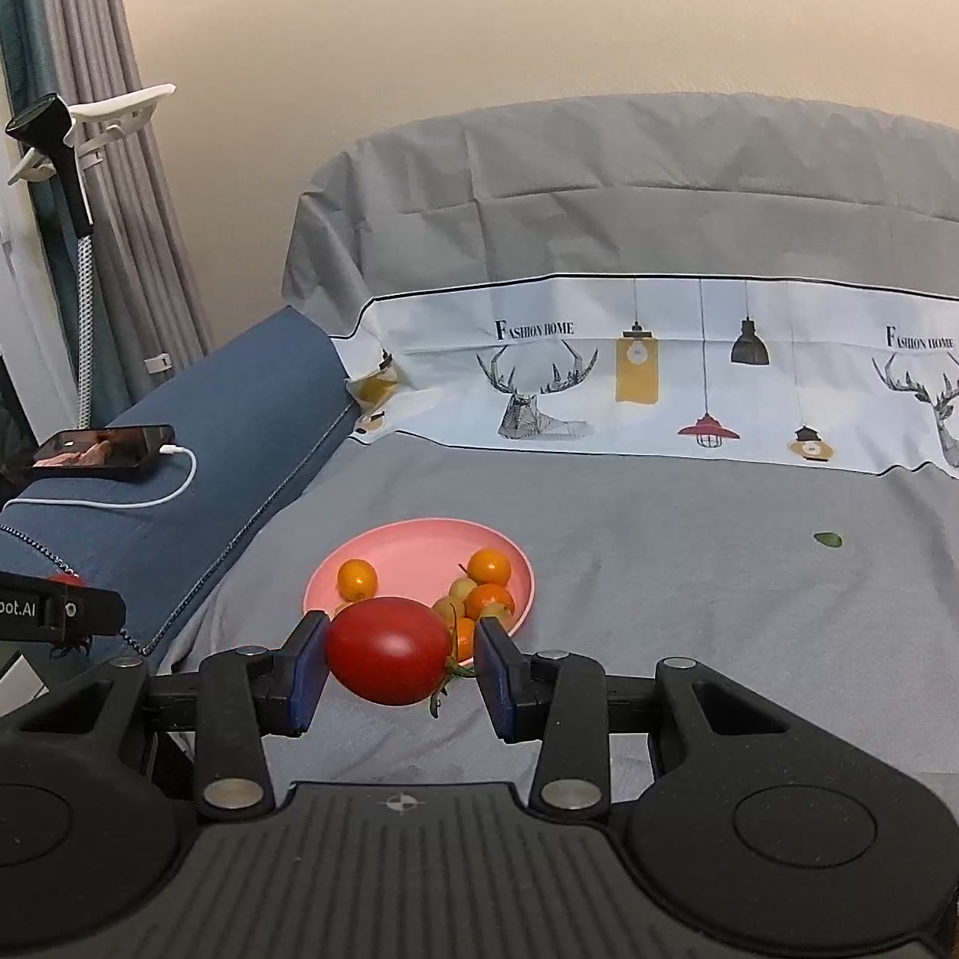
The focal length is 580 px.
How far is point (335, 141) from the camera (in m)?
0.90
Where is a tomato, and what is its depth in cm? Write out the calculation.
Pixel: (385, 645)
Opposite edges: (327, 635), (446, 664)
Apparent size = √((446 − 327)² + (664 − 635)²) = 122 px
Actual size ≈ 2.9 cm
Depth = focal length × actual size / apparent size = 580 × 2.9 / 122 = 13.8 cm
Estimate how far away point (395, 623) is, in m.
0.13
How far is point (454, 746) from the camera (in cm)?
37.2
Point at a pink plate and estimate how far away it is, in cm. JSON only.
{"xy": [415, 559], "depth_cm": 54.7}
